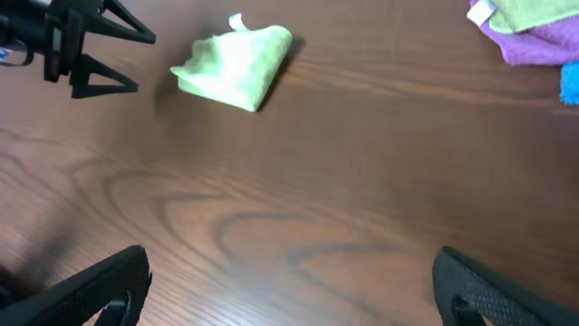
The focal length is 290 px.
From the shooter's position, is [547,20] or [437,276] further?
[547,20]

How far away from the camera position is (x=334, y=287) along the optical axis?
0.28 meters

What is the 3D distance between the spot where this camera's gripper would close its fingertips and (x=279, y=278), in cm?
21.9

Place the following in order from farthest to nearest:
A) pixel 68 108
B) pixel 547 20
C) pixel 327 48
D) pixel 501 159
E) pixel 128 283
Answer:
pixel 68 108 → pixel 327 48 → pixel 547 20 → pixel 501 159 → pixel 128 283

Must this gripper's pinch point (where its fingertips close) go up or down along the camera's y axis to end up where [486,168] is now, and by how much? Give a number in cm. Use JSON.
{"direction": "up", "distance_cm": 2.8}

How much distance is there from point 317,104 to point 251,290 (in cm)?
23.6

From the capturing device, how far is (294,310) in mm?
279

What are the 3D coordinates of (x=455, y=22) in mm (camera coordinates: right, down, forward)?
(222, -184, 383)

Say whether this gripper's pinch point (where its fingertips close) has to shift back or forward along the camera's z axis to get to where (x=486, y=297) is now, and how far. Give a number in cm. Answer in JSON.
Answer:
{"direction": "back", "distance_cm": 2.5}

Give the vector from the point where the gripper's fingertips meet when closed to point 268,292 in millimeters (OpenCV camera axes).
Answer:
(-18, 97, 198)

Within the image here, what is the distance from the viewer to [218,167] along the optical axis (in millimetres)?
383

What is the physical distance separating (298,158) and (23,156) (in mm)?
506

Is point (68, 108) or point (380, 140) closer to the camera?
point (380, 140)

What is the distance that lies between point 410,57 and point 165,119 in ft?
1.19

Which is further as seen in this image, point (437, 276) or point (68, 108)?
point (68, 108)

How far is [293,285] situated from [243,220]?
0.09 m

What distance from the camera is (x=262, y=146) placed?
37.8 cm

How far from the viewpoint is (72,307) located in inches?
2.50

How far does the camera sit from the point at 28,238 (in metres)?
0.42

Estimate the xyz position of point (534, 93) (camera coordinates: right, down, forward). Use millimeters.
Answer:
(264, -72, 310)

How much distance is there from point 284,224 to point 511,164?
235mm

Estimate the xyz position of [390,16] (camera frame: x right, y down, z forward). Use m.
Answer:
(0.149, -0.209, 0.420)

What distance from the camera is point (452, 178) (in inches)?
11.57

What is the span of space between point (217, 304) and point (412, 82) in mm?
338

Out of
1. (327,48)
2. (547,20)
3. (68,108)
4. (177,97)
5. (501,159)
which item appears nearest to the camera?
(501,159)

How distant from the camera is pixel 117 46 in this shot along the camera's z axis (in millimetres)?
598

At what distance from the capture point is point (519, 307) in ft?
0.20
